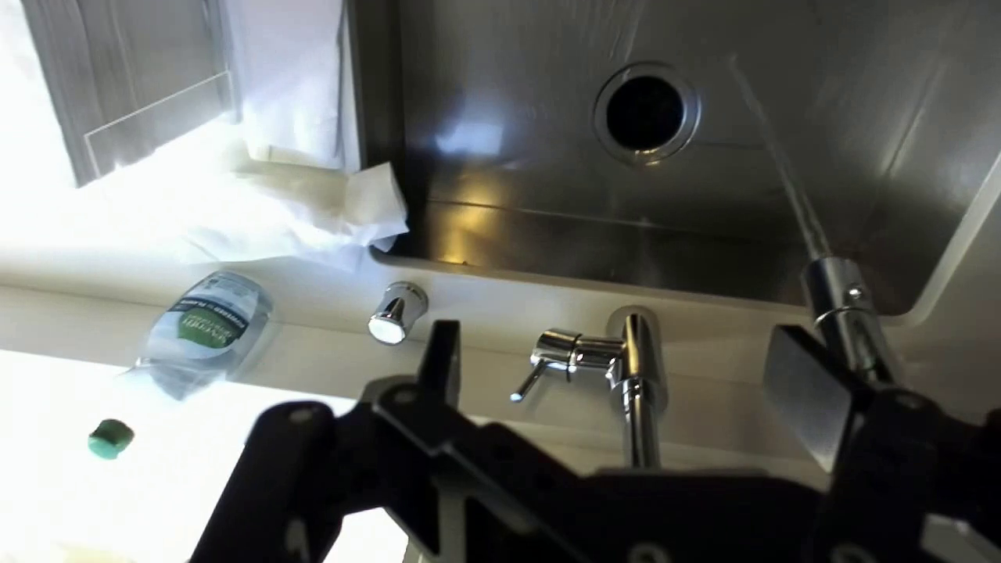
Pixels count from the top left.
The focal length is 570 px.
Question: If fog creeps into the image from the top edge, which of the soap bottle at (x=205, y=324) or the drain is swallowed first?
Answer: the drain

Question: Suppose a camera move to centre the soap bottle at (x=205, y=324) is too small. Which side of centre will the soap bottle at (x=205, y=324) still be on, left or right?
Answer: left

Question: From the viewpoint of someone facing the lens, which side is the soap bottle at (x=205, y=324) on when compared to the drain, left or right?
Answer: right

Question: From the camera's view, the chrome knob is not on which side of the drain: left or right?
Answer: right

